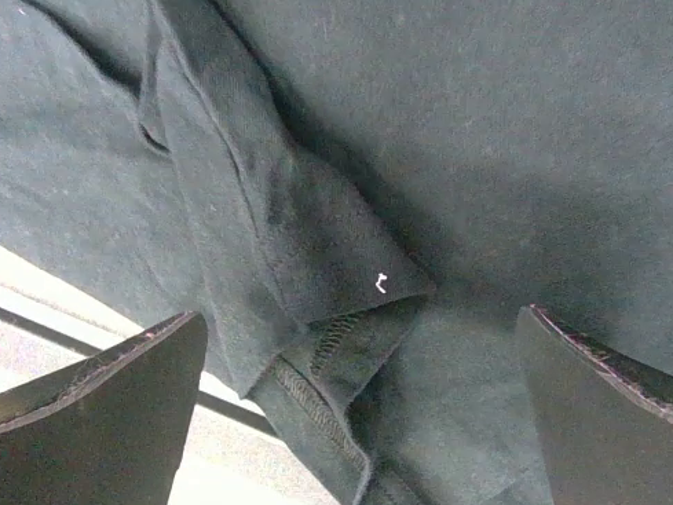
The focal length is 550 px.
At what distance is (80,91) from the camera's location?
7.02 inches

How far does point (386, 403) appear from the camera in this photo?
18.1cm

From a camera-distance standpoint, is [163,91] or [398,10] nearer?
[398,10]

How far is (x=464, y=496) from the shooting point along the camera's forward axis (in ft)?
0.610

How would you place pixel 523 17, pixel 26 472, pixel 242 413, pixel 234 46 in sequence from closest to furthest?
pixel 26 472 → pixel 523 17 → pixel 234 46 → pixel 242 413

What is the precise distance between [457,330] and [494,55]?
0.080m

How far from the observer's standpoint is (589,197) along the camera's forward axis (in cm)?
13.3

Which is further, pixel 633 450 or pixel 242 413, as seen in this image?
pixel 242 413

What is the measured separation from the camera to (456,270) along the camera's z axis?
15.6 cm

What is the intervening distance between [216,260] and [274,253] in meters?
0.027

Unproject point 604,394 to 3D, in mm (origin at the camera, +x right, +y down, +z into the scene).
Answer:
(46, 24, 90)

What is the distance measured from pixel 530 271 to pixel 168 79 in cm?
11.3

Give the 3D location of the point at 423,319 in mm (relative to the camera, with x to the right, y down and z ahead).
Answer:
(27, 21, 165)

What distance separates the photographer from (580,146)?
5.07 inches

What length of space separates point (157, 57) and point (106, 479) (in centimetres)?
11.0

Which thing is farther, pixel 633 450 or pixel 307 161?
pixel 307 161

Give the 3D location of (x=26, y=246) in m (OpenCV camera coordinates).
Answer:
(-0.124, -0.002, 0.227)

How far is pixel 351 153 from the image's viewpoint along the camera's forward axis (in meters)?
0.152

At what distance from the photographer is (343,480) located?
18.7 centimetres

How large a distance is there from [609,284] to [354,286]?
2.74 inches

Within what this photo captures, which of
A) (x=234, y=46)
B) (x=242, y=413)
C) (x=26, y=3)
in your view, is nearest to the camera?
(x=234, y=46)

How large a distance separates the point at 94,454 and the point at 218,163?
0.086 metres

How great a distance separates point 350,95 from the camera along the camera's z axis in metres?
0.145
